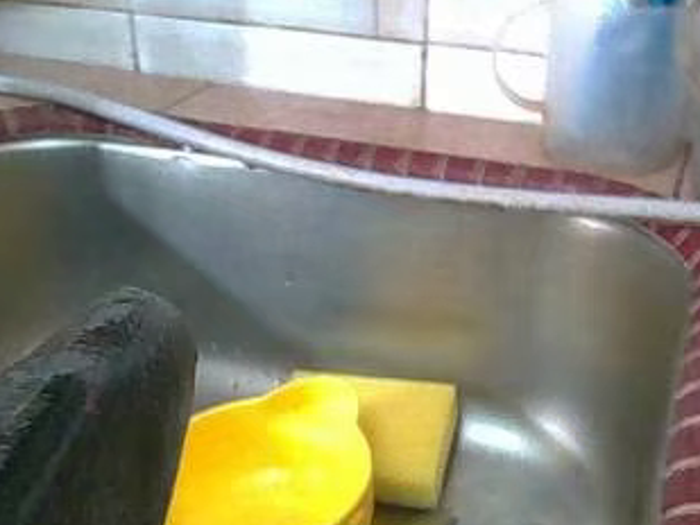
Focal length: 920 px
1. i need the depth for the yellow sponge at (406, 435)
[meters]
Somewhere near 0.46 m.
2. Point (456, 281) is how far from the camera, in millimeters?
Roughly 456 mm.
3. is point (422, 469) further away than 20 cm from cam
yep
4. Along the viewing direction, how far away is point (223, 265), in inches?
20 in.
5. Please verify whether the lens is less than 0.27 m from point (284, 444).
nope
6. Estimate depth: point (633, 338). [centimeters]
Maybe 39 cm.
